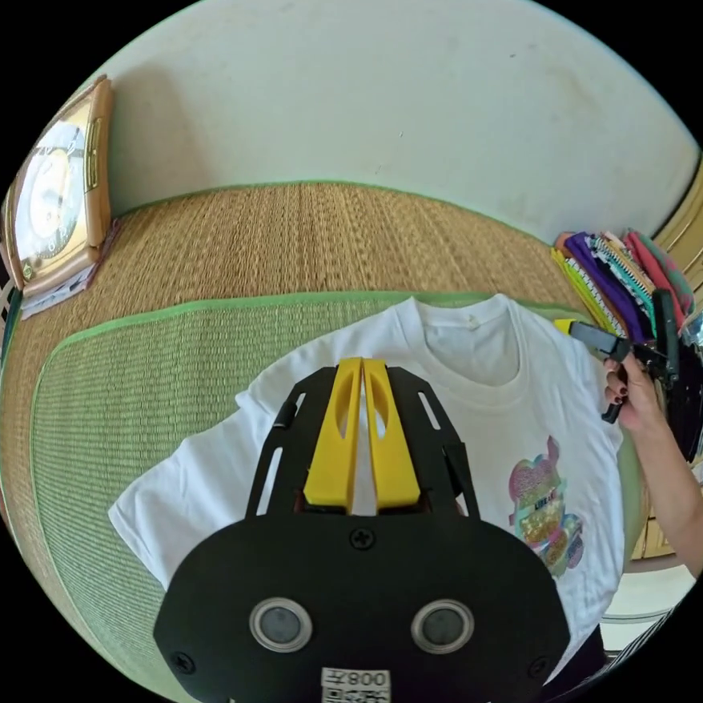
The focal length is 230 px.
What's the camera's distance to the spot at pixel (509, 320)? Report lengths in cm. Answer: 24.9 centimetres
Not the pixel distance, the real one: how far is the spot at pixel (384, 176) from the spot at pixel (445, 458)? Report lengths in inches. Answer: 17.4 inches
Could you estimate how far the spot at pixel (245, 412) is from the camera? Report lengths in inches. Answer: 6.0 inches
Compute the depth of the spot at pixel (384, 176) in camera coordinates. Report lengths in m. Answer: 0.336 metres
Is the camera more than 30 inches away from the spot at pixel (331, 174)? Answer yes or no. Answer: no
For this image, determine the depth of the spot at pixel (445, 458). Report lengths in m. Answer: 0.068 metres
